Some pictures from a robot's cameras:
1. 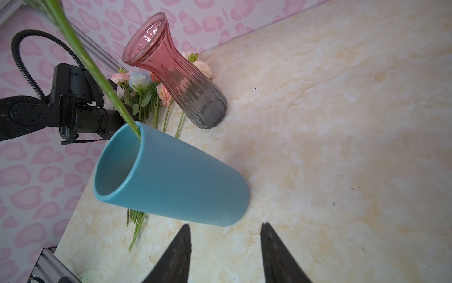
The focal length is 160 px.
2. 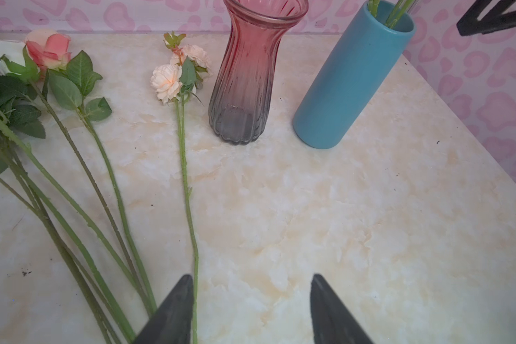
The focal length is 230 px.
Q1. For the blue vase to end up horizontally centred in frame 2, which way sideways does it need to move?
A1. left

